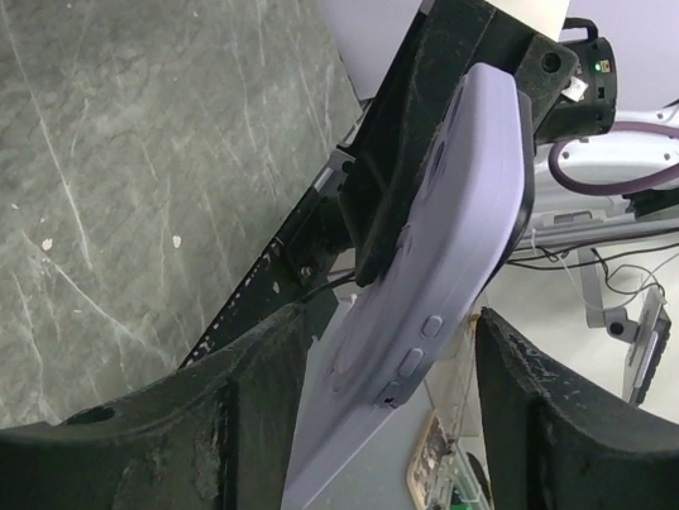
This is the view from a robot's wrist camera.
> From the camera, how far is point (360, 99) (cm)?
That's 85.9 centimetres.
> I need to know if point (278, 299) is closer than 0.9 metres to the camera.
yes
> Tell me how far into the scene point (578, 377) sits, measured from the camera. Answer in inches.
About 3.6 inches.
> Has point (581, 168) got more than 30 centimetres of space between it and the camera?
yes
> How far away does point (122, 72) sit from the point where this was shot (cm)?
Point (122, 72) sits about 43.9 centimetres away.
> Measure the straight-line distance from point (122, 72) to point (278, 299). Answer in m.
My estimate is 0.247 metres.
